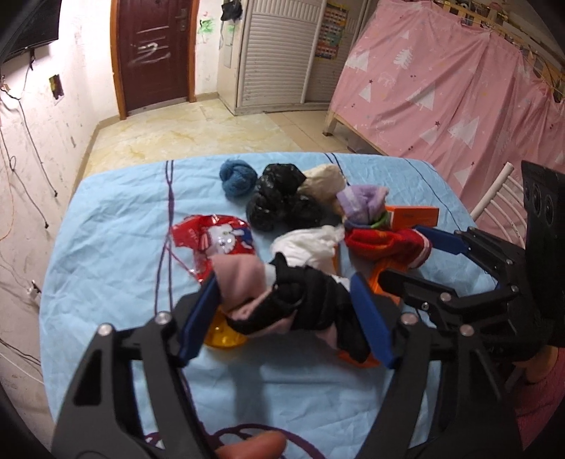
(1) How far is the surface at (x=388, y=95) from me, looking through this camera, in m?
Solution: roughly 1.227 meters
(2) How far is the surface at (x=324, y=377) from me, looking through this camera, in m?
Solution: roughly 0.120 meters
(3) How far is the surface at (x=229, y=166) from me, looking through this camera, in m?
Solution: roughly 0.197 meters
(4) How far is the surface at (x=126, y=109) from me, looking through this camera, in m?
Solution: roughly 1.653 meters
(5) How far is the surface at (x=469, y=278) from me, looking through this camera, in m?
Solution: roughly 0.195 meters
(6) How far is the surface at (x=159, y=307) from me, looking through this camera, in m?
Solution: roughly 0.130 meters
